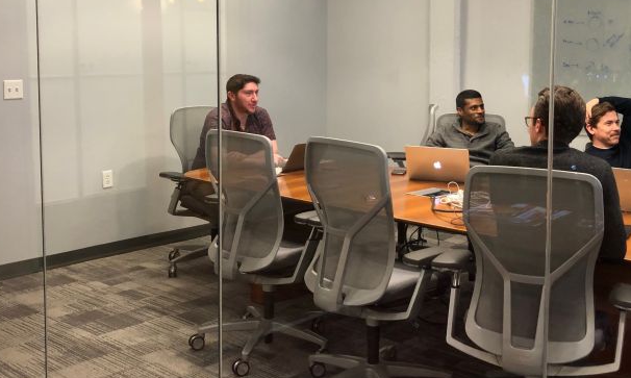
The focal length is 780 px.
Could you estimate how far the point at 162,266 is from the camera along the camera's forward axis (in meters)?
2.49

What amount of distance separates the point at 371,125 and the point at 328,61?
0.19m

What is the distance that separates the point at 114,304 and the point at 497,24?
174cm

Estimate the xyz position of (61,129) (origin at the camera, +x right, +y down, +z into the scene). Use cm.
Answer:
(-92, -22, 287)

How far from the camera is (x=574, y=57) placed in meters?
1.53

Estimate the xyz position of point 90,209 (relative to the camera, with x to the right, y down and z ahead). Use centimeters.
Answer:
(-77, 7, 272)

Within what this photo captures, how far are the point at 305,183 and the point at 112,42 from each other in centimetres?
81

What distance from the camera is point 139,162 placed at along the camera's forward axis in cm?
260

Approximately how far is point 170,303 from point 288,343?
451 mm

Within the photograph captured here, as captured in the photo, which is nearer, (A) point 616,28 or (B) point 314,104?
(A) point 616,28

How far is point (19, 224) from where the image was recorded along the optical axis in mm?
3084

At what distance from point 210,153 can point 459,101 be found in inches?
39.8

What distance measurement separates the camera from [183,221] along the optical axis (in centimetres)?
250

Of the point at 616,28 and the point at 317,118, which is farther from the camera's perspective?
the point at 317,118

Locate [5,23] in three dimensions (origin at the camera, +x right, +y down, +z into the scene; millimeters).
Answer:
(-1198, -641, 3073)

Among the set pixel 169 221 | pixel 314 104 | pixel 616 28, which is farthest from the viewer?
pixel 169 221

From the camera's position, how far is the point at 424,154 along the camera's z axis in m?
1.90

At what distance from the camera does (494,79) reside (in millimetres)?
1640

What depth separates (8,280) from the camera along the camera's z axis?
3.28m

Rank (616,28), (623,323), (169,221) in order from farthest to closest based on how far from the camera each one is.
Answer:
(169,221), (623,323), (616,28)

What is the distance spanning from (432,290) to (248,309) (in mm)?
590

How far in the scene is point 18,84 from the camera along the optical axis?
3056mm

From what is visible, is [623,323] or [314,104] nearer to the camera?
[623,323]
